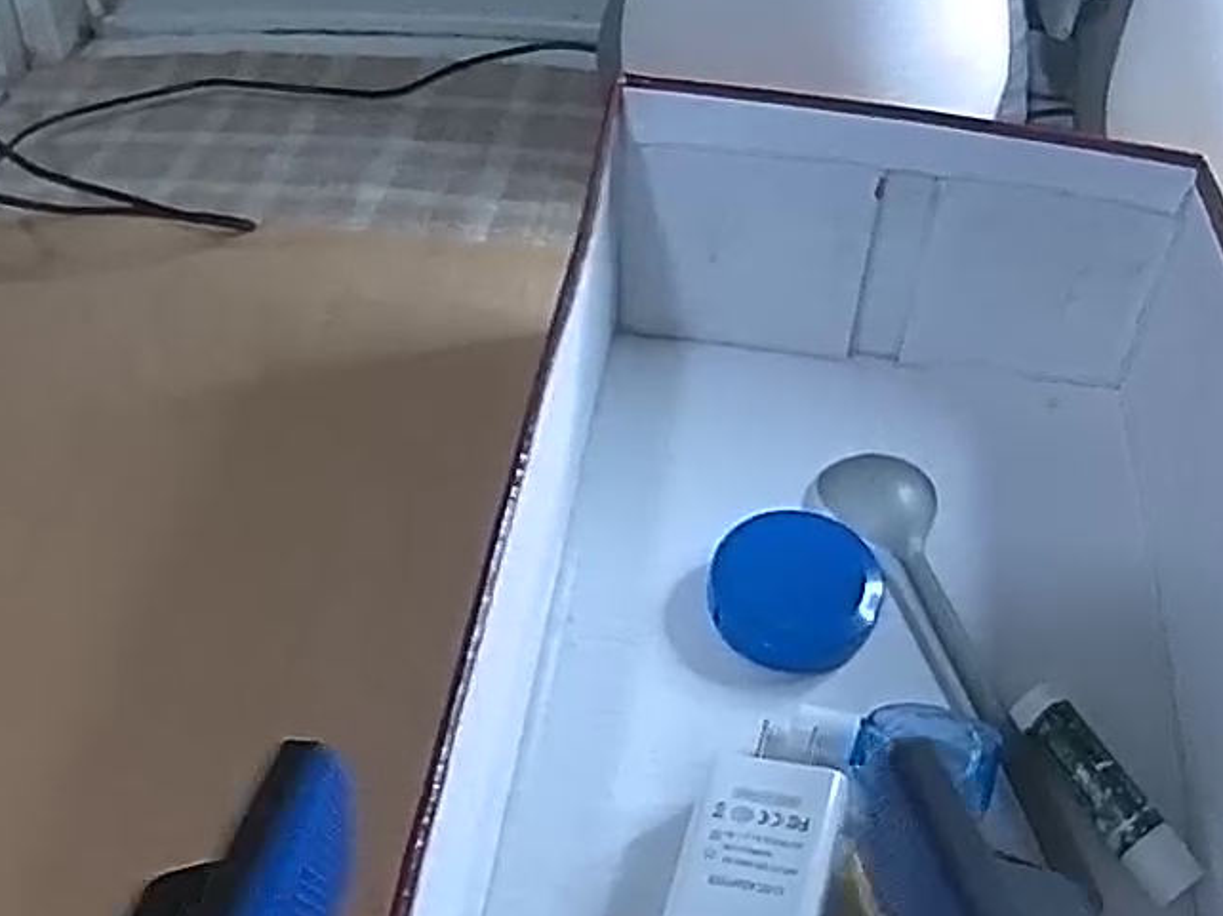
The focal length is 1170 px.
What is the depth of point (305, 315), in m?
0.415
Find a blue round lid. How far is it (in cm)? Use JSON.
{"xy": [795, 593], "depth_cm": 31.6}
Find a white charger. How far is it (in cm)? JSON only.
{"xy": [757, 859], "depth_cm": 25.3}
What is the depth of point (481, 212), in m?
0.463
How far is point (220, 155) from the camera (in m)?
0.493
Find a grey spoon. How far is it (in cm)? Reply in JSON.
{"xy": [938, 598], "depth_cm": 32.6}
